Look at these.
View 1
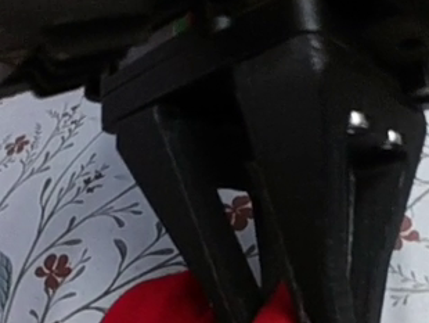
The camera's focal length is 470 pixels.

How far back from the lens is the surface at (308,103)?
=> 0.088 meters
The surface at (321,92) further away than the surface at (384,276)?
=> no
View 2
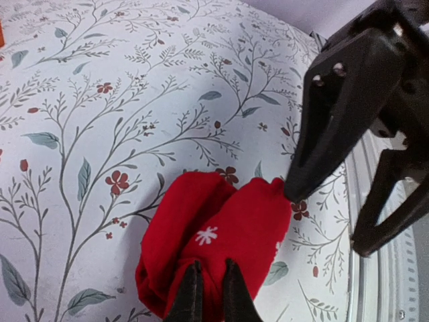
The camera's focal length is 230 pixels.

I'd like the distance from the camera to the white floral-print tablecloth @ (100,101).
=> 0.160 meters
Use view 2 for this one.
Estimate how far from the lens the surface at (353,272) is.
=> 0.145 meters
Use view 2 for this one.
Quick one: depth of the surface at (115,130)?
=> 0.151 meters
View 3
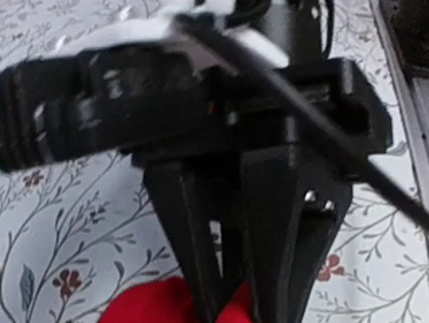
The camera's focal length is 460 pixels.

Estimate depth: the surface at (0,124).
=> 0.092 meters
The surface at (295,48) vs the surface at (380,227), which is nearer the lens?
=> the surface at (295,48)
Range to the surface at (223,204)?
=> 0.183 meters
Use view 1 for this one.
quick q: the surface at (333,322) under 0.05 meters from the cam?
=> no
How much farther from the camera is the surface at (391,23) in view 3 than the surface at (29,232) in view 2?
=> 0.360 meters
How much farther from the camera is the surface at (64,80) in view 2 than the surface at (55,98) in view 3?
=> 0.072 meters
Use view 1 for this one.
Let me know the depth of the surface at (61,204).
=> 0.195 meters
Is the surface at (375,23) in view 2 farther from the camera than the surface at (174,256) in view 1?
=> no
